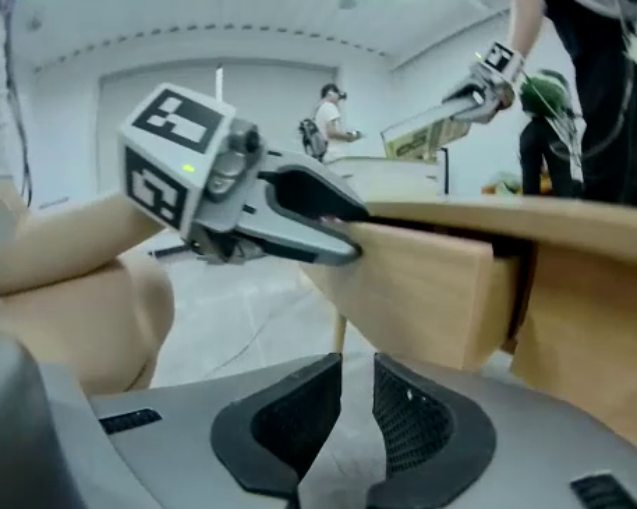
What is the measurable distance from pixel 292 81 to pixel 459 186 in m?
2.783

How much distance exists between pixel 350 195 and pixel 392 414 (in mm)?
173

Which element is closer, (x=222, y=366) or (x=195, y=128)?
(x=195, y=128)

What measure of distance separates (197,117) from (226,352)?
71.5 cm

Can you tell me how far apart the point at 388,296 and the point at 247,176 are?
147 millimetres

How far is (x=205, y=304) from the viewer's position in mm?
1039

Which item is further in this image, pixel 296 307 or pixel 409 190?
pixel 296 307

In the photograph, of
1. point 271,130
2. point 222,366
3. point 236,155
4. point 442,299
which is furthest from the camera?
point 271,130

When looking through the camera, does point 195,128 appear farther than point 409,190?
No

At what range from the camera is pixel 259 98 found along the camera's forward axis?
2.535 meters

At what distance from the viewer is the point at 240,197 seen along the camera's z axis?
0.154 m

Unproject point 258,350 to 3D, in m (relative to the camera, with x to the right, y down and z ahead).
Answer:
(-0.204, 0.315, 0.664)

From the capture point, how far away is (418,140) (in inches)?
16.59

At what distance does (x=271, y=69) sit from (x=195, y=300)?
10.399ft

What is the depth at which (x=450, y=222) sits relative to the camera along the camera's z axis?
0.128 metres

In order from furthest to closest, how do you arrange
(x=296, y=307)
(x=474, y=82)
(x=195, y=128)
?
(x=296, y=307) → (x=474, y=82) → (x=195, y=128)

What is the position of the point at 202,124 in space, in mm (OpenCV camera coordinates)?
(-85, -91, 131)

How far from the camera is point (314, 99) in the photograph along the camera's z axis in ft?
8.973

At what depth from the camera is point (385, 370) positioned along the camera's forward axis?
8.9 centimetres

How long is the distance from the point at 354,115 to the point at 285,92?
1078mm

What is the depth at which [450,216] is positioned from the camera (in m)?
0.127

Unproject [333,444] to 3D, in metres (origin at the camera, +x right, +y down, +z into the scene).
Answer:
(0.016, 0.405, 0.362)

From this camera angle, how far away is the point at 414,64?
234.6 centimetres
